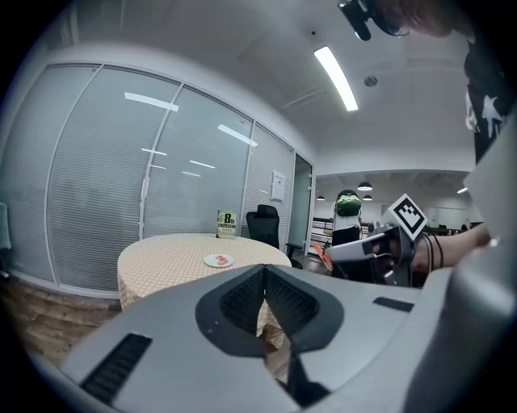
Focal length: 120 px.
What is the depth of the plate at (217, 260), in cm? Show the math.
Actual span: about 14.8 cm
Edges: (203, 260), (233, 260)
Span in the image = 233 - 203 = 30 px
Distance = focal length * actual span / span in the image = 120 * 14.8 / 30 = 59.2 cm
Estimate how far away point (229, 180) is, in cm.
141.9
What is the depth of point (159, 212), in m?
0.935
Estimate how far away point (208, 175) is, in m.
1.244
